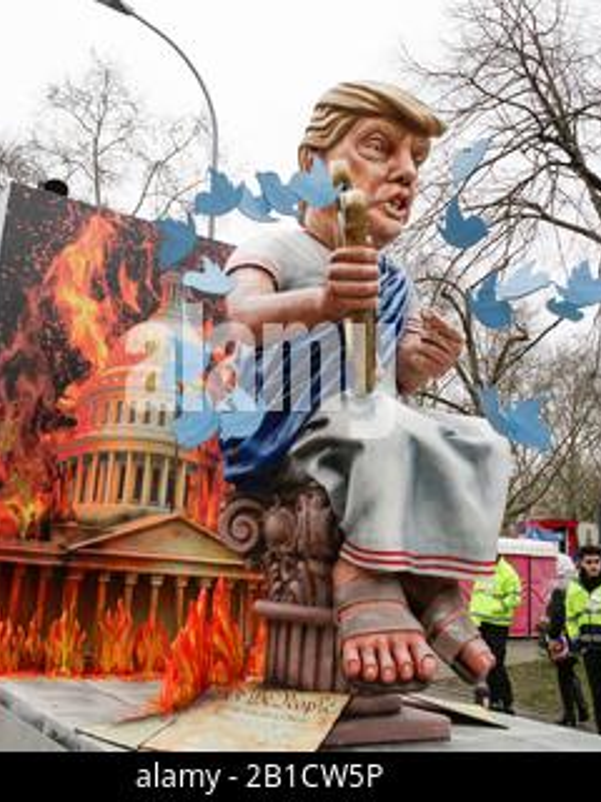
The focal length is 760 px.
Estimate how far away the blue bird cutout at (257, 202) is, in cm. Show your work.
Edges: (238, 205), (273, 218)
Physical size ≈ 12.5 cm
Size in pixels = √((273 - 238)² + (218 - 205)²) = 37 px
Distance = focal length · physical size / size in pixels = 760 · 12.5 / 37 = 256.8 cm
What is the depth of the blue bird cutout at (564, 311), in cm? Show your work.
Edges: (546, 301), (582, 319)
Physical size ≈ 14.1 cm
Size in pixels = √((582 - 546)² + (319 - 301)²) = 40 px
Distance = focal length · physical size / size in pixels = 760 · 14.1 / 40 = 267.9 cm
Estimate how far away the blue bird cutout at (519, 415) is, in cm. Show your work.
Edges: (481, 409), (548, 427)
Physical size ≈ 25.2 cm
Size in pixels = √((548 - 481)² + (427 - 409)²) = 69 px
Distance = focal length · physical size / size in pixels = 760 · 25.2 / 69 = 277.6 cm
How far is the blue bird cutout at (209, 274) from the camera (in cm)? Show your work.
Edges: (184, 273), (229, 291)
Physical size ≈ 16.4 cm
Size in pixels = √((229 - 184)² + (291 - 273)²) = 48 px
Distance = focal length · physical size / size in pixels = 760 · 16.4 / 48 = 259.7 cm
